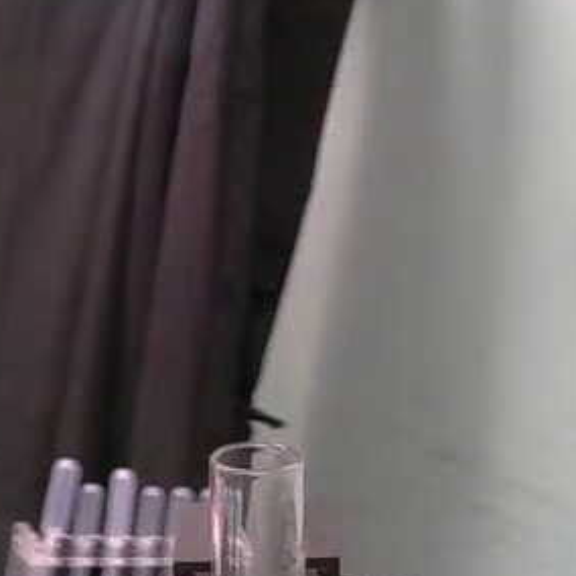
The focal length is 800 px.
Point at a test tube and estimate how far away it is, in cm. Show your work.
Pixel: (266, 552)
Opposite edges: (213, 567), (302, 565)
Size in pixels = sqrt((302 - 213)^2 + (567 - 565)^2) = 89 px
Physical size: about 1.6 cm
Depth = focal length * physical size / size in pixels = 800 * 1.6 / 89 = 14.4 cm
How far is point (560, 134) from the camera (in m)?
0.908
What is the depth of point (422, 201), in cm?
113.3
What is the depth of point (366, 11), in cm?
136.2
